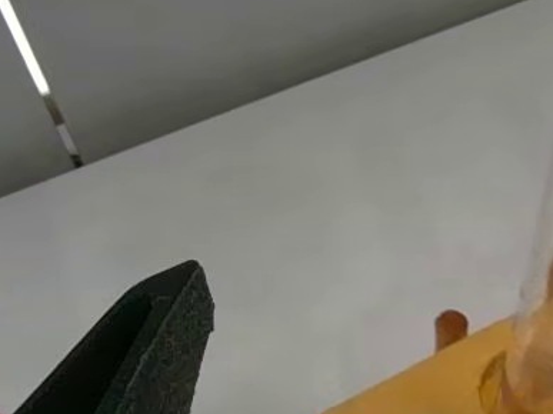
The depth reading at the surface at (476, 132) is 37 centimeters.
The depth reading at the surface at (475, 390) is 19 centimeters.
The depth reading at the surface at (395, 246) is 33 centimeters.
